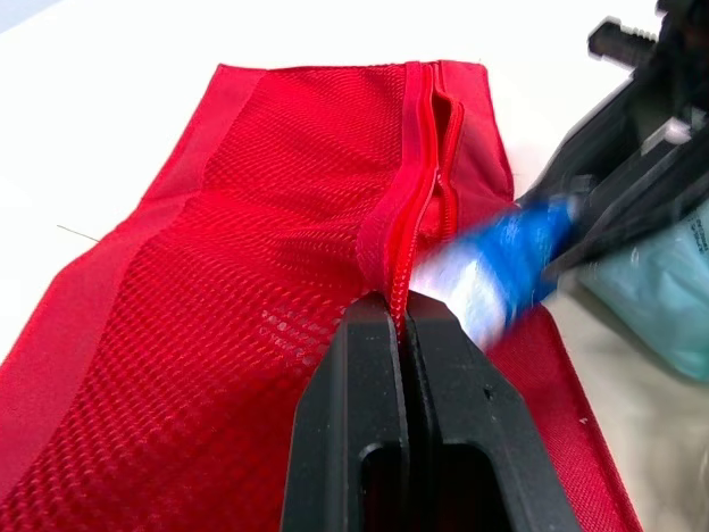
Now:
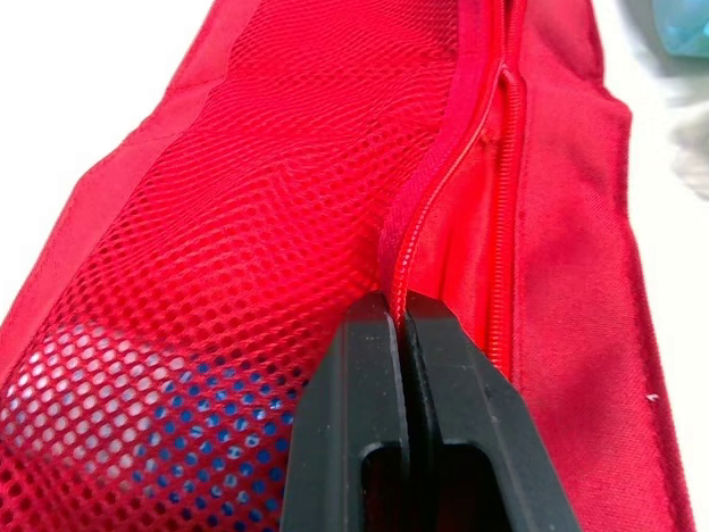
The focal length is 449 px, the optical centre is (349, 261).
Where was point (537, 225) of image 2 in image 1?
hidden
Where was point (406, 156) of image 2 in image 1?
hidden
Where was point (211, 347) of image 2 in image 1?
moved
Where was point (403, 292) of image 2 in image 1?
on the gripper
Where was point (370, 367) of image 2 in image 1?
on the gripper
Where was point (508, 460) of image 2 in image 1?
on the gripper
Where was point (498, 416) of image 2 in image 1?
on the gripper
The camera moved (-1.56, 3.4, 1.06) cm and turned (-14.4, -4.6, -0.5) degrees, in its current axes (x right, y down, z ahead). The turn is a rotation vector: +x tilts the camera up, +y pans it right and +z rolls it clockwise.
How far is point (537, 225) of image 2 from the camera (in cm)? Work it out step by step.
In image 1: hidden, so can't triangulate
Depth by eye ≈ 11.7 cm
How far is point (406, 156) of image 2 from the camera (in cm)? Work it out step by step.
In image 1: hidden, so can't triangulate
Depth by eye ≈ 11.8 cm
